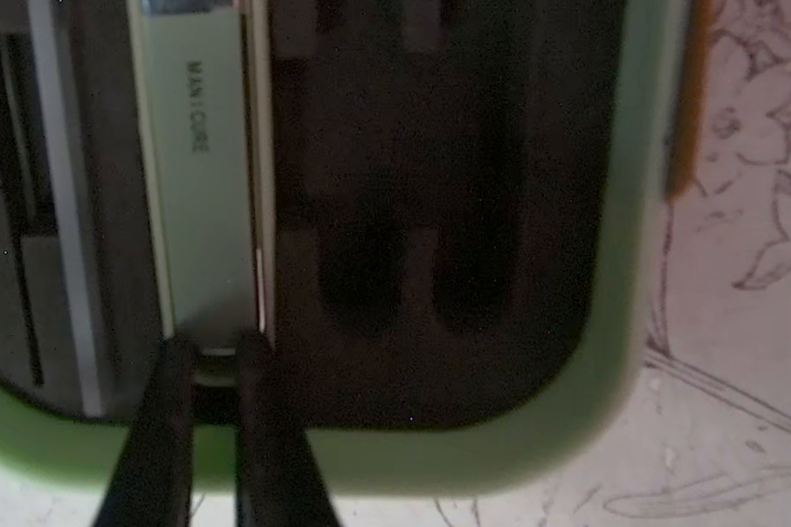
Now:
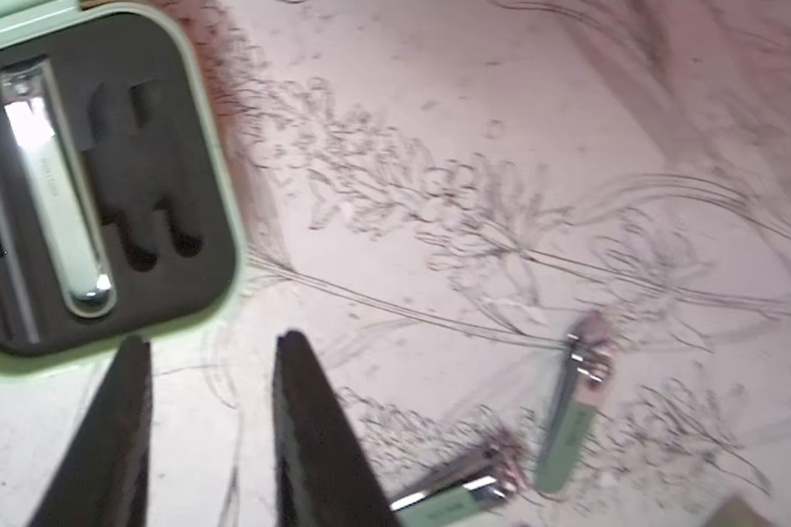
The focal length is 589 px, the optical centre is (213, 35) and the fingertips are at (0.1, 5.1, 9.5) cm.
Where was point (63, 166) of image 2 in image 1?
[235, 87]
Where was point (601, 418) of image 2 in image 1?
out of view
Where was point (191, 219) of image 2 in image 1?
[495, 254]
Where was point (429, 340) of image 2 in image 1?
out of view
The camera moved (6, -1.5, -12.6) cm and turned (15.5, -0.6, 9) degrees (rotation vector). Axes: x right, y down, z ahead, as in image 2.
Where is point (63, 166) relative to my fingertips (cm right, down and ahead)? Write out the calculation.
Match in image 1: (235, 87)
Lens distortion: small
Corrected for the turn = (235, 87) rotated by (-15.5, 0.6, -9) degrees = (264, 250)
Disparity in x = 264 − 63 = 201 px
Pixels from centre = 264 − 213 = 51 px
Depth = (focal length × move right − pixels from centre × move ahead) ÷ disparity = (589 × 6 − 51 × (-12.6)) ÷ 201 = (3534 − (-642.6)) ÷ 201 = 4176.6 ÷ 201 = 20.8 cm
Right of the camera ≈ -5.3 cm
Down from the camera ≈ 4.3 cm
Offset = (right, down, depth) − fingertips = (-5.3, 4.3, 20.8) − (0.1, 5.1, 9.5) = (-5.4, -0.8, 11.3) cm
Would closing now pinch that exact spot? no
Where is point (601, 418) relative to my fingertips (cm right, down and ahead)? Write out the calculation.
Match in image 1: out of view, so can't triangulate
Estimated depth ≈ 20.6 cm
Right of the camera ≈ 13.6 cm
Down from the camera ≈ 12.5 cm
Offset = (right, down, depth) − fingertips = (13.6, 12.5, 20.6) − (0.1, 5.1, 9.5) = (13.5, 7.4, 11.1) cm
Would closing now pinch that exact spot? no
